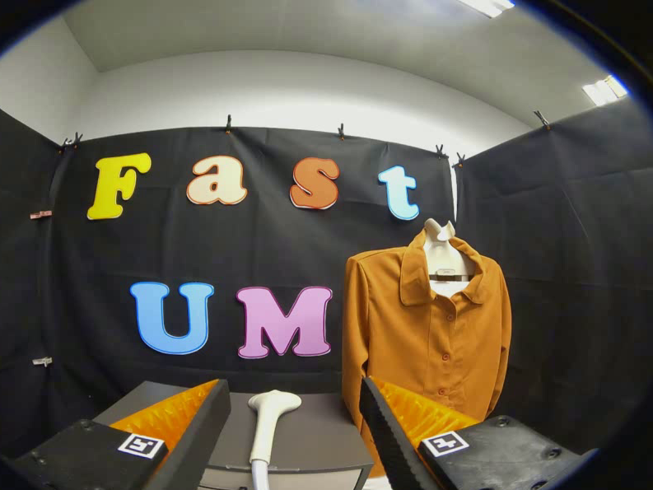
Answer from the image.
Input: For this image, determine the depth of the white dress form at <440, 249>.
(A) 42.1 inches
(B) 80.5 inches
(C) 22.0 inches
Output: C
Input: Is the grey cabinet at <292, 447> more than 6 inches from where the picture was taken?
(A) Yes
(B) No
Output: A
Input: How much distance separates the camera from the orange shirt at <422, 340>?
(A) 12.1 inches
(B) 19.1 inches
Output: B
Input: Judging by depth only, is the spot at <291, 236> nearer to the viewer than the spot at <388, 176>?
(A) Yes
(B) No
Output: A
Input: Estimate the distance from the camera to the spot at <319, 87>.
(A) 25.5 inches
(B) 35.8 inches
(C) 50.3 inches
Output: C
Input: Please identify which of the spot at <375, 126> and the spot at <82, 175> is nearest the camera.
(A) the spot at <82, 175>
(B) the spot at <375, 126>
Output: A
Input: Guess how far the spot at <437, 165> is from the lens.
(A) 86.3 inches
(B) 135.9 inches
(C) 54.8 inches
Output: C
